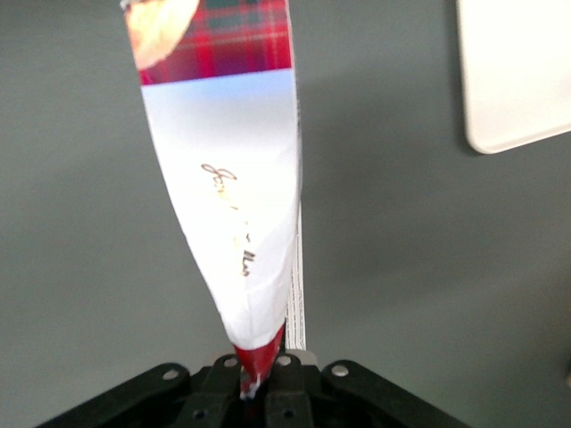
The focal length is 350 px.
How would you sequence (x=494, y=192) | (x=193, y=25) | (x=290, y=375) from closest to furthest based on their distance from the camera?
1. (x=193, y=25)
2. (x=290, y=375)
3. (x=494, y=192)

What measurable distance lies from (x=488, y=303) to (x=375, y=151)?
305 millimetres

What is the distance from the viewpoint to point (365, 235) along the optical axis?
1.475 feet

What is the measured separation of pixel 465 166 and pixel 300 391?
1.348 ft

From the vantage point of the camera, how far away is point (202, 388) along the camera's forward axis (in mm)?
99

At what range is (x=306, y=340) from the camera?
0.51 meters

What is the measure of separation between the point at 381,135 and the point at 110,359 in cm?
47.4

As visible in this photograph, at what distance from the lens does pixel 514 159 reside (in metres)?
0.43

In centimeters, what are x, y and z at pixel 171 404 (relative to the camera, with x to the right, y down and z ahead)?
(-3.5, 5.6, 10.4)

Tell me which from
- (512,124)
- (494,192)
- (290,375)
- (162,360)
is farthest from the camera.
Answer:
(162,360)

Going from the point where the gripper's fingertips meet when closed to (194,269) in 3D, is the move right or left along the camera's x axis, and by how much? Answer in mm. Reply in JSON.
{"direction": "left", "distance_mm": 108}

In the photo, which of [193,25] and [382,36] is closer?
[193,25]

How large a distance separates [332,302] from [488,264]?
228 millimetres

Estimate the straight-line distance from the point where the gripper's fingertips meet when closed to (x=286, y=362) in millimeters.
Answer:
49

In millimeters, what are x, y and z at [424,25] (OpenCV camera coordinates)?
(143, -203, 361)

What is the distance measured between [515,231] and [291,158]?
1.608ft

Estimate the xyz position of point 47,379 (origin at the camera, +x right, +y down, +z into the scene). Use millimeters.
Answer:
(-342, 229, 490)

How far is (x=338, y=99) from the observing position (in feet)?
1.25

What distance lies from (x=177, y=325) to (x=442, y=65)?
462 millimetres

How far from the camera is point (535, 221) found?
46.7 cm

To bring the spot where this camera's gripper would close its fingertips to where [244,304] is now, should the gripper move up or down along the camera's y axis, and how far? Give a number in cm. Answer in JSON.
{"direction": "up", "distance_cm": 2.8}

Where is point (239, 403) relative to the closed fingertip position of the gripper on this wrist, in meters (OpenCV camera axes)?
(-0.002, 0.002, -0.063)

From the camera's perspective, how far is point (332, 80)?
0.37 meters

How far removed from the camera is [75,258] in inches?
16.61

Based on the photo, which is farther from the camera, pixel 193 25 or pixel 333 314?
pixel 333 314

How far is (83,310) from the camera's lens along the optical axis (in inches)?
17.78

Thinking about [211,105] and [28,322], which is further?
[28,322]
